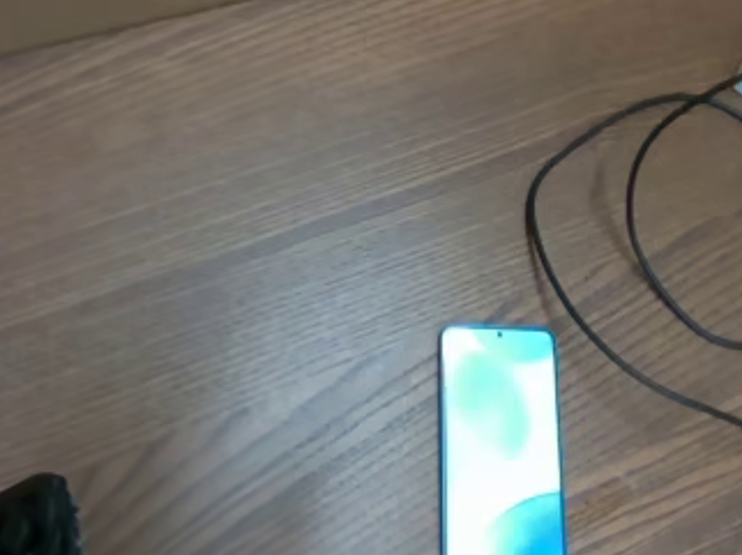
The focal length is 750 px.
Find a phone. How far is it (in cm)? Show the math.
Location: (503, 540)
Edges: (442, 462), (561, 458)
Span in pixels = sqrt((561 - 442)^2 + (462 - 458)^2) = 119 px
Physical span: about 7.6 cm
Depth = focal length * physical span / span in pixels = 750 * 7.6 / 119 = 47.9 cm
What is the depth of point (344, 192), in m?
0.489
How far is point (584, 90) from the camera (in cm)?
55.6
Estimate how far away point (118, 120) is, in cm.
46.6
